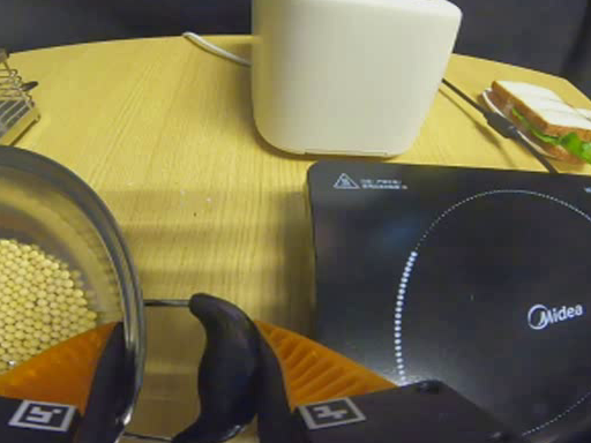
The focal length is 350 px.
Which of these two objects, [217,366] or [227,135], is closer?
[217,366]

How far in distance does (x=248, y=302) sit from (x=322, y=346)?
0.278 ft

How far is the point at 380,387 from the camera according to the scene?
92 millimetres

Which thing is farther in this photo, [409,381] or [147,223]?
[147,223]

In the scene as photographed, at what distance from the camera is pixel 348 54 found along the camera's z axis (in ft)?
0.636

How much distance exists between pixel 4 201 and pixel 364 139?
0.262 metres

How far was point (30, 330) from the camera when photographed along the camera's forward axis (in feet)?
0.459

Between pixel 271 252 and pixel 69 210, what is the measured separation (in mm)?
124

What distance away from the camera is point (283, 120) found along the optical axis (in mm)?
252

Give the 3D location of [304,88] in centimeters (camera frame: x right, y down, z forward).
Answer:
(1.1, -10.2, 22.4)

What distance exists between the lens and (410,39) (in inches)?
6.97

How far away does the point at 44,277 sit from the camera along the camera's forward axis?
0.160 m

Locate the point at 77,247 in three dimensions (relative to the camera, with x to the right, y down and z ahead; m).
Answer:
(-0.116, 0.017, 0.163)

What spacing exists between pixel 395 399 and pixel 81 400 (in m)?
0.083

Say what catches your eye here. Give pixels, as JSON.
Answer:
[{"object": "induction cooktop", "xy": [481, 273]}]

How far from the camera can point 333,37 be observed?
18.2 centimetres

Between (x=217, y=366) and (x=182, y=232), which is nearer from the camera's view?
(x=217, y=366)

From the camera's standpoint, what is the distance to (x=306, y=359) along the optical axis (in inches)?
4.41
